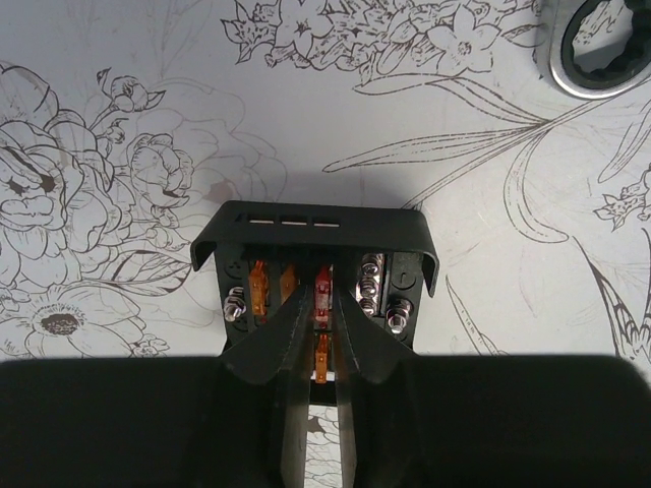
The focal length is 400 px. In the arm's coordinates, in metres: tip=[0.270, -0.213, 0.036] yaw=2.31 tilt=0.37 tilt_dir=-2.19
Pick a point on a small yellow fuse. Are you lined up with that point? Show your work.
Small yellow fuse: at (258, 282)
Where the gripper would land: (309, 293)
Offset right in the image: about -0.019 m
Offset up in the image: about 0.004 m
Image right, in the arm's axes = (cos(yaw), sin(yaw)) = (cos(2.31), sin(2.31)) = (-0.674, 0.739)
Image up, in the arm's axes = (-sin(yaw), cos(yaw)) = (-0.739, -0.674)
Move = offset right * image right + offset up * image up = -0.019 * (-0.674, 0.739) + 0.004 * (-0.739, -0.674) = (0.010, -0.017) m
New position = tip + move = (0.270, -0.213) + (0.010, -0.017) = (0.280, -0.230) m
Length of the move = sqrt(0.010^2 + (-0.017)^2) = 0.01972 m
Lined up (within 0.02 m)? 0.01972 < 0.02, so yes
